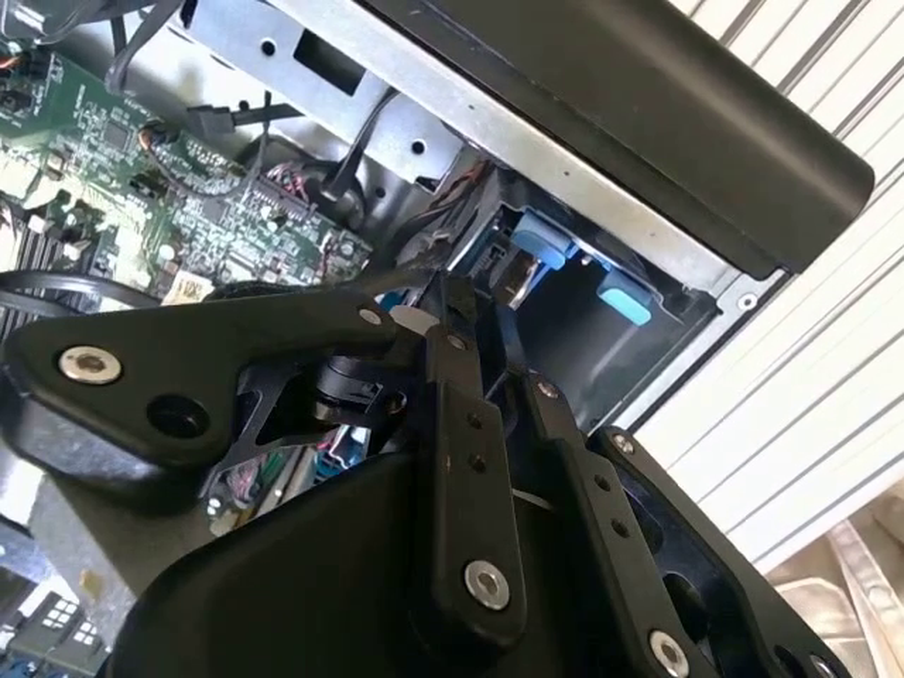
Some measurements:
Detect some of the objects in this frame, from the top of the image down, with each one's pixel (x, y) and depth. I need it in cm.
1. black cable: [119, 31]; 17.2 cm
2. black cable: [115, 78]; 15.6 cm
3. green circuit board: [65, 140]; 29.2 cm
4. black cable: [252, 174]; 29.4 cm
5. black cable: [338, 182]; 21.8 cm
6. blue plastic latch: [533, 235]; 15.6 cm
7. blue plastic latch: [625, 295]; 16.0 cm
8. black cable: [127, 295]; 20.0 cm

